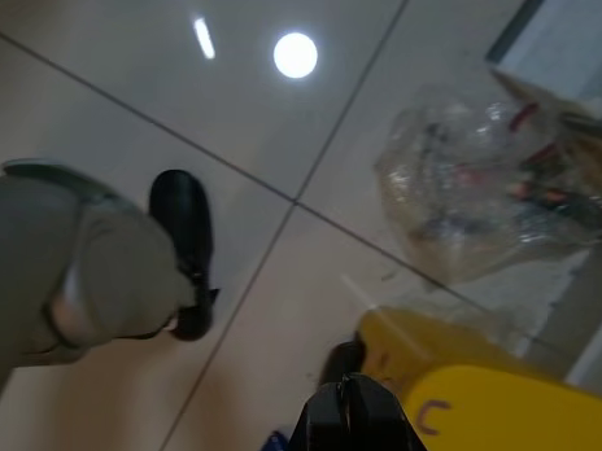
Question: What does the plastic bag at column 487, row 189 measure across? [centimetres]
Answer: 22.3 cm.

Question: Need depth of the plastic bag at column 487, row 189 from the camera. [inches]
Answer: 22.9 in.

